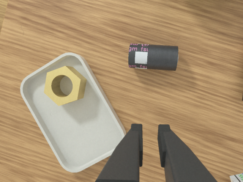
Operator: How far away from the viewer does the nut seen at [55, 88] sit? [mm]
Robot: 237 millimetres
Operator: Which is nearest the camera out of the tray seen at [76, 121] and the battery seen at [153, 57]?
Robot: the battery
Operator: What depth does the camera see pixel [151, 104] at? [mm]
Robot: 235 millimetres
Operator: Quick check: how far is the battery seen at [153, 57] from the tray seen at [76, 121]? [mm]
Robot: 119 millimetres
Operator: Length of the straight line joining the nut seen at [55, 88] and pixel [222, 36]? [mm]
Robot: 193 millimetres
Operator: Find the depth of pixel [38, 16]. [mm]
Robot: 250 millimetres
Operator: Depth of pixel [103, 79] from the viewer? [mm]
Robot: 242 millimetres
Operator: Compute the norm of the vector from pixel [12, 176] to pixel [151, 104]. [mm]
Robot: 200 millimetres
